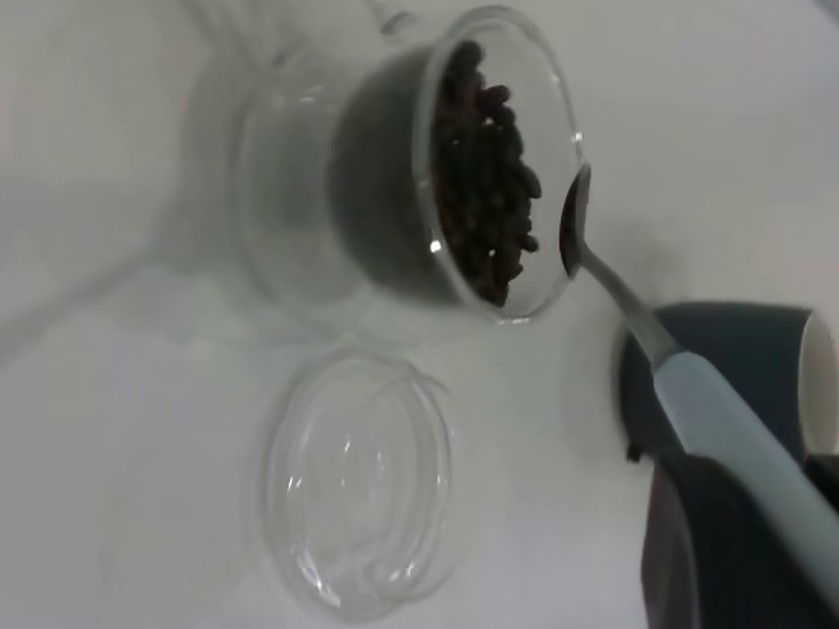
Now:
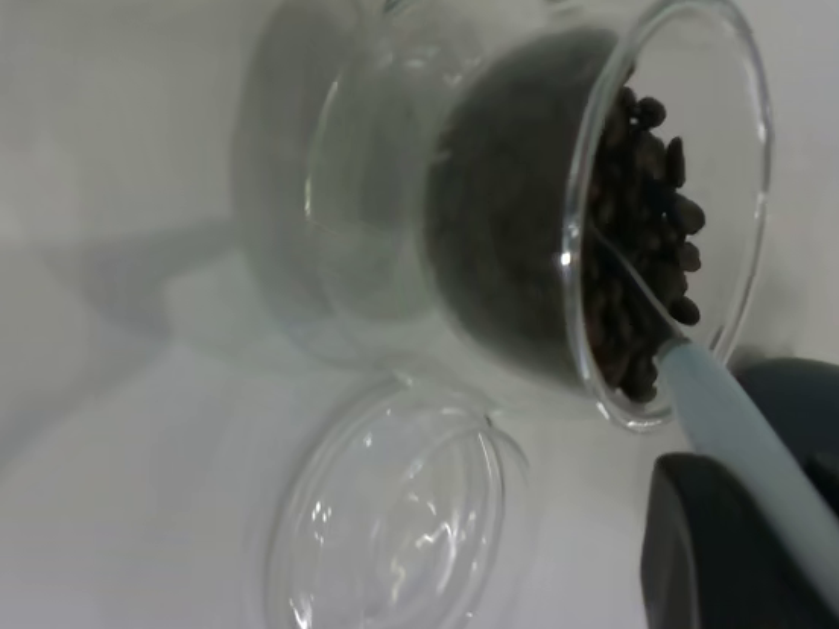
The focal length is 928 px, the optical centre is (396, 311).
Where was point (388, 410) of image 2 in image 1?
[338, 373]
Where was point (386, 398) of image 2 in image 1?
[334, 364]
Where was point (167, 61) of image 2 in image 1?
[122, 121]
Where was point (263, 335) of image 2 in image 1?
[228, 319]
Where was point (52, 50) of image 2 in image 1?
[41, 123]
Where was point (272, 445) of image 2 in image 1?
[251, 406]
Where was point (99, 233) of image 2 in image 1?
[95, 251]
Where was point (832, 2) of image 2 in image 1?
[647, 9]
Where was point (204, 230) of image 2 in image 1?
[170, 242]
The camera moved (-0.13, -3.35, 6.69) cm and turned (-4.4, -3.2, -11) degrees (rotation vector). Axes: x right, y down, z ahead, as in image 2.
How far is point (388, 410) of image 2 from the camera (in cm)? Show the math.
In image 1: (338, 373)
Lens distortion: small
Without the rotation = (338, 373) rotated by (4.4, 3.2, 11) degrees = (386, 295)
Shift in y = 295 - 410 = -115 px
Pixels from centre = 295 - 311 = -16 px
Depth = (focal length * move down - pixels from centre * move ahead) / shift = (928 * (-3.35) - (-16) * 6.69) / (-115) = (-3108.8 - (-107.04)) / (-115) = -3001.76 / (-115) = 26.1 cm
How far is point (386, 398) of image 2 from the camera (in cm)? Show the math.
In image 1: (334, 364)
Lens distortion: small
Without the rotation = (334, 364) rotated by (4.4, 3.2, 11) degrees = (384, 285)
Shift in y = 285 - 398 = -113 px
Pixels from centre = 285 - 311 = -26 px
Depth = (focal length * move down - pixels from centre * move ahead) / shift = (928 * (-3.35) - (-26) * 6.69) / (-113) = (-3108.8 - (-173.94)) / (-113) = -2934.86 / (-113) = 26.0 cm
